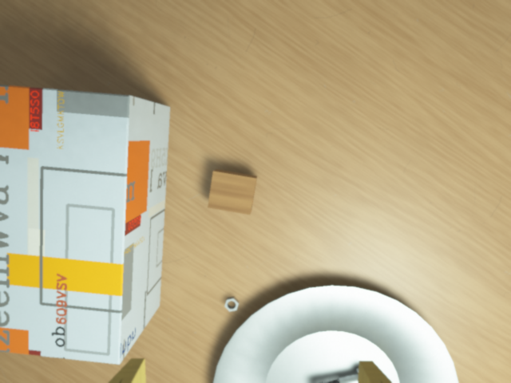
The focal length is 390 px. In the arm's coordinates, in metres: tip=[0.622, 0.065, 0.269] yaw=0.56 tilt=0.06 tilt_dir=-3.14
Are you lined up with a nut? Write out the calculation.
Nut: at (230, 307)
Going straight down, the gripper lands at: (266, 225)
Error right in the image: about -0.026 m
Error up in the image: about -0.065 m
Image right, in the arm's axes = (cos(yaw), sin(yaw)) = (cos(0.56), sin(0.56)) = (0.847, 0.531)
Image up, in the arm's axes = (-sin(yaw), cos(yaw)) = (-0.531, 0.847)
Move = error right * image right + error up * image up = -0.026 * (0.847, 0.531) + (-0.065) * (-0.531, 0.847) = (0.012, -0.069) m
New position = tip + move = (0.622, 0.065) + (0.012, -0.069) = (0.634, -0.004) m
Distance to move = sqrt(0.012^2 + (-0.069)^2) = 0.070 m
Lined up (within 0.02 m)? 0.070 >= 0.02, so no
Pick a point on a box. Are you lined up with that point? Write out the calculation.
Box: at (80, 221)
Going straight down, the gripper lands at: (266, 225)
Error right in the image: about -0.102 m
Error up in the image: about 0.019 m
Image right, in the arm's axes = (cos(yaw), sin(yaw)) = (cos(0.56), sin(0.56)) = (0.847, 0.531)
Image up, in the arm's axes = (-sin(yaw), cos(yaw)) = (-0.531, 0.847)
Move = error right * image right + error up * image up = -0.102 * (0.847, 0.531) + 0.019 * (-0.531, 0.847) = (-0.096, -0.038) m
New position = tip + move = (0.622, 0.065) + (-0.096, -0.038) = (0.526, 0.027) m
Distance to move = sqrt((-0.096)^2 + (-0.038)^2) = 0.103 m
Lined up (within 0.02 m)? 0.103 >= 0.02, so no
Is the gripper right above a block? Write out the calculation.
Block: at (231, 191)
Going straight down, the gripper lands at: (266, 225)
Error right in the image: about -0.024 m
Error up in the image: about 0.028 m
Image right, in the arm's axes = (cos(yaw), sin(yaw)) = (cos(0.56), sin(0.56)) = (0.847, 0.531)
Image up, in the arm's axes = (-sin(yaw), cos(yaw)) = (-0.531, 0.847)
Move = error right * image right + error up * image up = -0.024 * (0.847, 0.531) + 0.028 * (-0.531, 0.847) = (-0.035, 0.011) m
New position = tip + move = (0.622, 0.065) + (-0.035, 0.011) = (0.587, 0.076) m
Distance to move = sqrt((-0.035)^2 + 0.011^2) = 0.037 m
Lined up (within 0.02 m)? 0.037 >= 0.02, so no
